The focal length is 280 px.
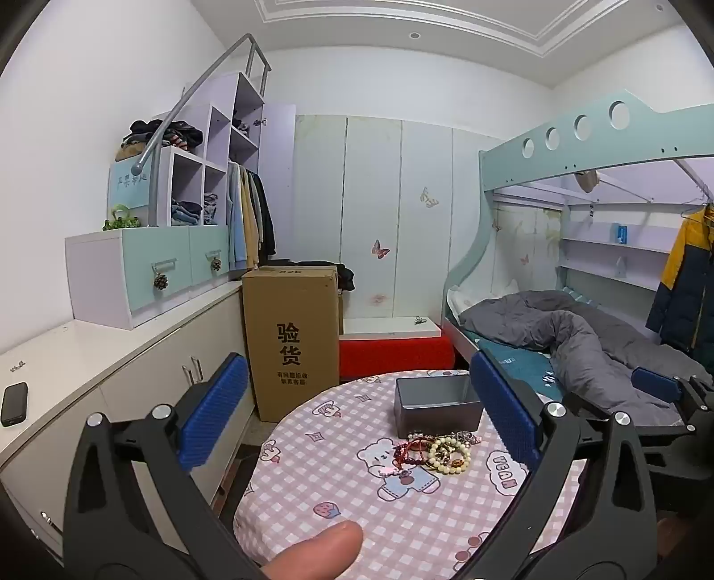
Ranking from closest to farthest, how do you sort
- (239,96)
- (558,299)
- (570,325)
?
(570,325)
(239,96)
(558,299)

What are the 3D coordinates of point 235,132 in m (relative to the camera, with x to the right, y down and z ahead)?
(-0.674, -0.783, 1.254)

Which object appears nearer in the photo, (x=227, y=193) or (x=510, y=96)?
(x=227, y=193)

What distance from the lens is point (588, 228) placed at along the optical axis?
160.3 centimetres

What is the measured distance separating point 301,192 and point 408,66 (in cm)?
132.9

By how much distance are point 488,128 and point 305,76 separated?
1.48 meters

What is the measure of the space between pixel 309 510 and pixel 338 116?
2.05 m

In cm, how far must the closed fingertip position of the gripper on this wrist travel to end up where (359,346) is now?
153.4

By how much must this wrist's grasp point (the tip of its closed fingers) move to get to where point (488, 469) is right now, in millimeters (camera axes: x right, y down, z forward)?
(187, 247, 163)

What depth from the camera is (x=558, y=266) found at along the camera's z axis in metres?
1.97

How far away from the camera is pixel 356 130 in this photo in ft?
5.73

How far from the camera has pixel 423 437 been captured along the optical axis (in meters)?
0.36

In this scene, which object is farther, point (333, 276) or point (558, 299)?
point (558, 299)

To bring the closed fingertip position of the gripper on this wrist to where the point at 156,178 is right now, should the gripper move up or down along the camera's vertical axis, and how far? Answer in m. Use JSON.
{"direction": "up", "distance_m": 0.361}

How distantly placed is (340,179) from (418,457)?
174.1cm

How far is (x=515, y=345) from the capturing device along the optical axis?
1.28 meters

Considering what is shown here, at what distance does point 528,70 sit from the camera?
1.56 meters

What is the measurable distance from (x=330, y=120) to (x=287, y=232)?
33.78 inches

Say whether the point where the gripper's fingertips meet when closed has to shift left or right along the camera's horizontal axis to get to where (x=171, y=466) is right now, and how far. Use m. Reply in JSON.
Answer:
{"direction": "left", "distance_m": 0.046}

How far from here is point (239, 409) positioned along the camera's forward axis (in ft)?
3.67

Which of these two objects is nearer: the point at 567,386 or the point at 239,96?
the point at 567,386

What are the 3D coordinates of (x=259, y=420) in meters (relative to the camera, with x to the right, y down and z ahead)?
(-0.544, 0.798, 1.293)

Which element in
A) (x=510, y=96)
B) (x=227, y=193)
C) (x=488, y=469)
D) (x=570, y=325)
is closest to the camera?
(x=488, y=469)

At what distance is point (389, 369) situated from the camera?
1.66 m

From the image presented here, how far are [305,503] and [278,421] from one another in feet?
4.00

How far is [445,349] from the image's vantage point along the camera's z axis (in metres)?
1.66

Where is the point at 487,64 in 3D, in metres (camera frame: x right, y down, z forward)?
(1.111, -1.830, 1.676)
